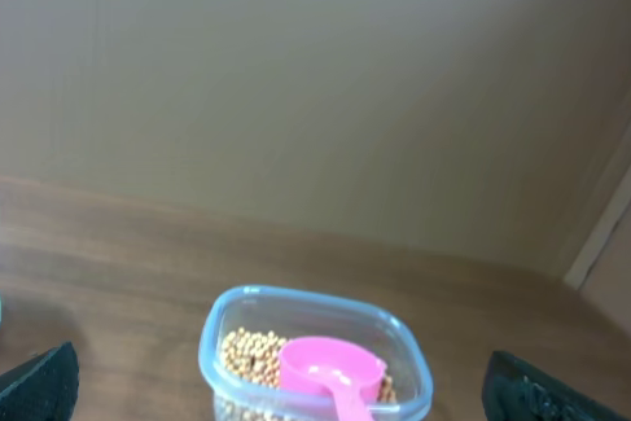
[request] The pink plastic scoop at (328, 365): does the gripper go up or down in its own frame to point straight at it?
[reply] down
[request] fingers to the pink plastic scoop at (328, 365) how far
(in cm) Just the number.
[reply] 24.8
